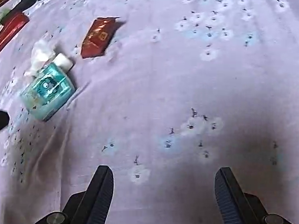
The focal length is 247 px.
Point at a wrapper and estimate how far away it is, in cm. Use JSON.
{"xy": [99, 36], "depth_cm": 34.8}
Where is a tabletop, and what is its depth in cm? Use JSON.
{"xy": [208, 55], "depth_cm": 28.2}
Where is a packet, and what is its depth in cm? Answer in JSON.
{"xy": [48, 91], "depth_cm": 33.0}
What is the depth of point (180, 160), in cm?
23.7
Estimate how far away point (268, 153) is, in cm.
20.5
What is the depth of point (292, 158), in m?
0.194
